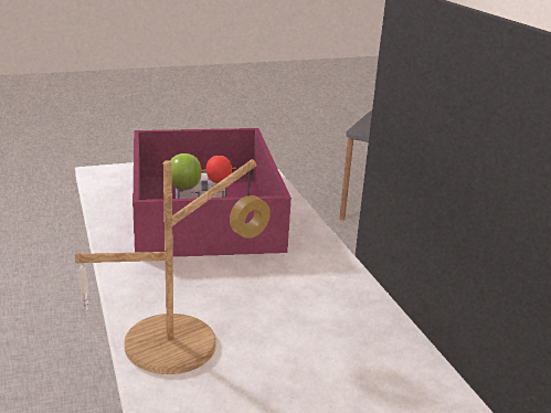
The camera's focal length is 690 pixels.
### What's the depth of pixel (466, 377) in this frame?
5.3 ft

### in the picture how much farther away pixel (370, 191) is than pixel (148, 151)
1.2 ft

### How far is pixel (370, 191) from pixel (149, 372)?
3.7 ft

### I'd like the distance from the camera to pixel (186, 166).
4.7 ft

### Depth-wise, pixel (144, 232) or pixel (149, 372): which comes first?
pixel (149, 372)

